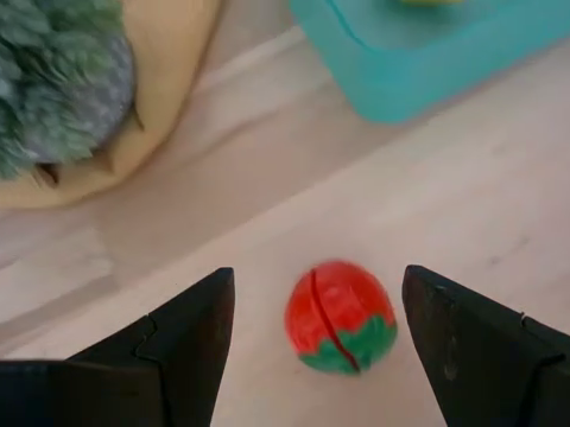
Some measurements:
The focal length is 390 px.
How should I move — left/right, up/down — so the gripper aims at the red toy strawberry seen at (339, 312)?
Translate 1.4 centimeters to the right and 3.0 centimeters down.
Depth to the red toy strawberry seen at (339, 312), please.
I'd say 14.8 centimeters.
